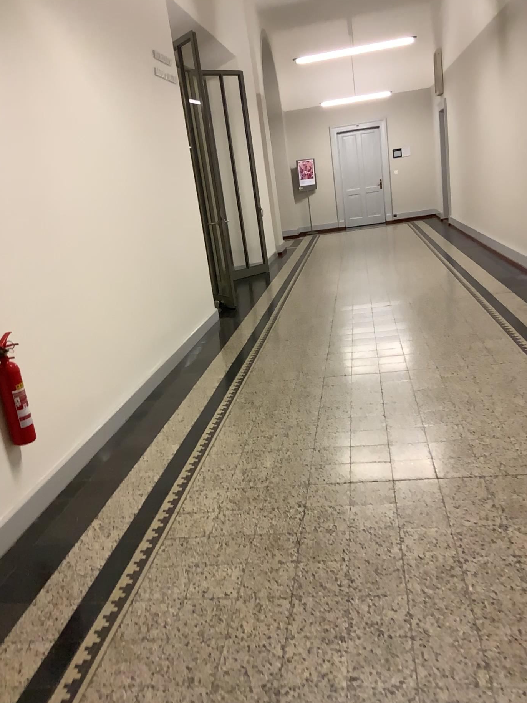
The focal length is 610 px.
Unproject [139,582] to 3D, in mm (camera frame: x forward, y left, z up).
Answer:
(2395, 484, -898)

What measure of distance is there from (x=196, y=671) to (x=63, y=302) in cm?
223

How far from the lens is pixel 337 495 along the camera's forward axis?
283 cm

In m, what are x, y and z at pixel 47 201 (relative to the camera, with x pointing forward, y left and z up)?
(3.41, 1.21, 0.84)

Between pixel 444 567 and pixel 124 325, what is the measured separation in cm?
284

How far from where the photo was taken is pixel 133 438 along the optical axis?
3909mm

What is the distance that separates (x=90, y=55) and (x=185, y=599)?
3.68 meters

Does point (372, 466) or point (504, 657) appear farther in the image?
point (372, 466)

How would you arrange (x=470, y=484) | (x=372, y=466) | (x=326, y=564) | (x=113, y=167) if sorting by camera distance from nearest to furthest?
(x=326, y=564) < (x=470, y=484) < (x=372, y=466) < (x=113, y=167)

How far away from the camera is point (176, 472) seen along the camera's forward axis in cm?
331

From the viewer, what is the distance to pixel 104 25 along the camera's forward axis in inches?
179

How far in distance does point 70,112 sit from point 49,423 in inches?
77.2

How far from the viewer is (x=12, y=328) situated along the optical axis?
2972 millimetres

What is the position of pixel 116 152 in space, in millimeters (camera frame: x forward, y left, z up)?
(4521, 1093, 1473)

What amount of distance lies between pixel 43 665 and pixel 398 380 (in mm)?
2850

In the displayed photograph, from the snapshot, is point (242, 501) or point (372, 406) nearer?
point (242, 501)

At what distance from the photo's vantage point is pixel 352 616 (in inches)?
80.6

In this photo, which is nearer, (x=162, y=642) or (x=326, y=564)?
(x=162, y=642)

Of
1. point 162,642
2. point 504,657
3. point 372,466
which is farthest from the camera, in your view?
point 372,466

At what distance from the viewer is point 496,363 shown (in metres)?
4.23

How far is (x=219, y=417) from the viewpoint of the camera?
401 centimetres

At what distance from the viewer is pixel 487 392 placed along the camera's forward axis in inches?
148

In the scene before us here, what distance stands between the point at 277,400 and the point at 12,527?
1.88m
